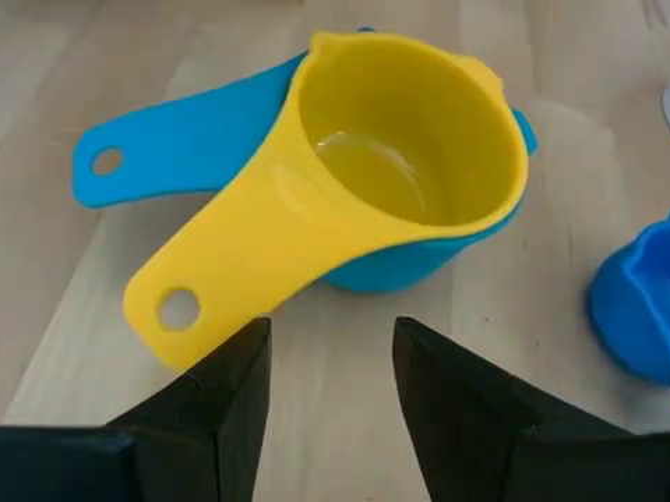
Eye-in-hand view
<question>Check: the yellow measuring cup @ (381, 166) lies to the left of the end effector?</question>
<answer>No.</answer>
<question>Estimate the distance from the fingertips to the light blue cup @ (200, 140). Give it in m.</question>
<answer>0.068 metres.</answer>
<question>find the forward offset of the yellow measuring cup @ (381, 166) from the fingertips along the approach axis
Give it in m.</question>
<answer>0.085 metres.</answer>
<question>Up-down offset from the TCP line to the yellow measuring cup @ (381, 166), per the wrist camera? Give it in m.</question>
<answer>Up by 0.027 metres.</answer>
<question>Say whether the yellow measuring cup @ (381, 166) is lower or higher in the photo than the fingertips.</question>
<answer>Higher.</answer>
